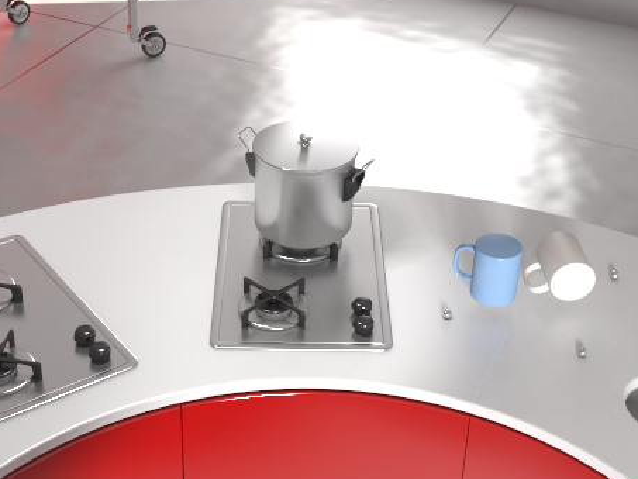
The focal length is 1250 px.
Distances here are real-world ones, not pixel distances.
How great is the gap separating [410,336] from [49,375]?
23.1 inches

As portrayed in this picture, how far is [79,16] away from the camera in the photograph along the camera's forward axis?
17.4 ft

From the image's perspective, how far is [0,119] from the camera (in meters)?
4.51

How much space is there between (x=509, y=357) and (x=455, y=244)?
335 millimetres

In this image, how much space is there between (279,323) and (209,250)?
27 cm

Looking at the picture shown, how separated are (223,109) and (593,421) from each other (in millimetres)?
2919

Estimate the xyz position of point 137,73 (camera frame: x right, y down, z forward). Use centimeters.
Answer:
(-71, -64, 486)

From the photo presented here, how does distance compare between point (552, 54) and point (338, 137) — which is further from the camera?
point (552, 54)

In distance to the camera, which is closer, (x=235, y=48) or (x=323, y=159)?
(x=323, y=159)

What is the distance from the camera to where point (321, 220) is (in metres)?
2.20

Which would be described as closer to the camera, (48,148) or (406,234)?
(406,234)

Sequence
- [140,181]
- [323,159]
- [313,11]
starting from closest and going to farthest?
[323,159], [140,181], [313,11]

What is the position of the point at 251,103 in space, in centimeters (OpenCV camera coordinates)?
(-25, -51, 468)

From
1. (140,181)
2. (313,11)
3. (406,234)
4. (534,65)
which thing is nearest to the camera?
(406,234)

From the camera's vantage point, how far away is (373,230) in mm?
2350

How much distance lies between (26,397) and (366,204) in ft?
2.60

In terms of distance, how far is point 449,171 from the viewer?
14.1 feet

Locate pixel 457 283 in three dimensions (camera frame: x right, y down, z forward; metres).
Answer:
(0.25, 0.08, 2.22)

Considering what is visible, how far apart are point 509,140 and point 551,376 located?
2579 mm

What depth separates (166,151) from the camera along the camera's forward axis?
4355 millimetres

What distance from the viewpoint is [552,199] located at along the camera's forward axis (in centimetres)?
417

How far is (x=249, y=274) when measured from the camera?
2.22 meters

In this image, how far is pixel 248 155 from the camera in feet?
7.37
